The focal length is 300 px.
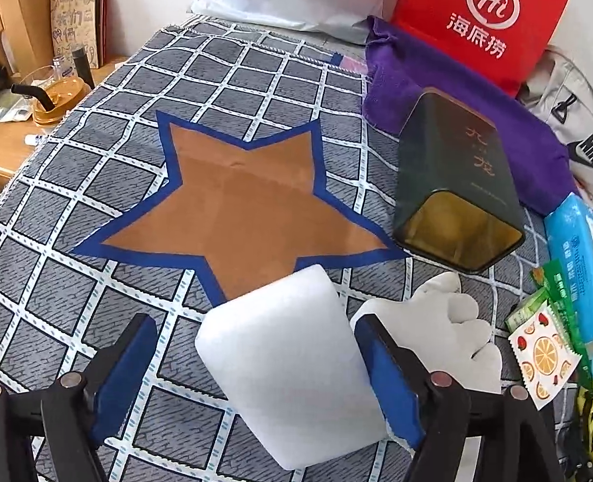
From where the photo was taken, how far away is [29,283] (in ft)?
0.39

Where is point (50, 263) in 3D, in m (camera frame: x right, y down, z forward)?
(-0.136, 0.013, 0.128)

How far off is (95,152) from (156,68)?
0.379 ft

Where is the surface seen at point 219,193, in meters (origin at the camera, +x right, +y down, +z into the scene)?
(-0.047, -0.029, 0.180)

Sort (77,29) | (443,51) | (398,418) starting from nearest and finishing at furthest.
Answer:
(398,418) < (443,51) < (77,29)

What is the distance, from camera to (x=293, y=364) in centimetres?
10.1

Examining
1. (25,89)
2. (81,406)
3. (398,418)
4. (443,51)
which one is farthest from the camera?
(443,51)

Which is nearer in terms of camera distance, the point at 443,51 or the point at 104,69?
the point at 443,51

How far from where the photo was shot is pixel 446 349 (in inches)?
5.13

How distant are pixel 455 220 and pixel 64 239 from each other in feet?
0.75

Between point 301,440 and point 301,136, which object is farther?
point 301,136

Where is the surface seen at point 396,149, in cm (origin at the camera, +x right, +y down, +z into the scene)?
(8.9, -7.8, 24.6)

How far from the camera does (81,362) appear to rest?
4.47 inches

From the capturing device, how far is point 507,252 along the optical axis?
16.9cm

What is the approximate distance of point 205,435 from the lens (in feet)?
0.39

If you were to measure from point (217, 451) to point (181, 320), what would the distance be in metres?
0.07

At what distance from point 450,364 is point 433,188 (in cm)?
9.1

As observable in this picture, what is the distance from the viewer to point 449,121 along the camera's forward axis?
0.18 m

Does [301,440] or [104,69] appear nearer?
[301,440]

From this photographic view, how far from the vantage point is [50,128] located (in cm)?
24.5

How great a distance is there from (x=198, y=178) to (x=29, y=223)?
0.386ft

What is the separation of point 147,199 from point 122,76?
147 mm

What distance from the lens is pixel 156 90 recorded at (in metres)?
0.21
